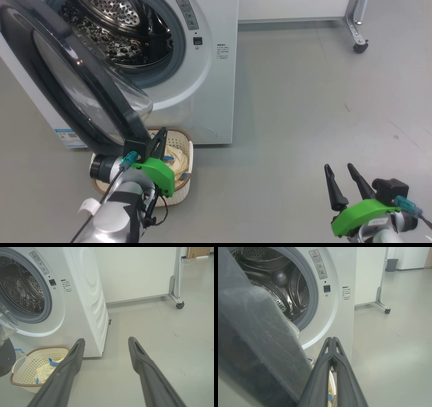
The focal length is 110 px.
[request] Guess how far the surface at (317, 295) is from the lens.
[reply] 36.3 centimeters
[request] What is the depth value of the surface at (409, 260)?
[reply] 255.3 centimeters
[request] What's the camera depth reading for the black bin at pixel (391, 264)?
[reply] 274.4 centimeters
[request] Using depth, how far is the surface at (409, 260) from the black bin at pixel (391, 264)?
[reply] 43.2 centimeters
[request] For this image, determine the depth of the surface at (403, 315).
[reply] 98.1 centimeters
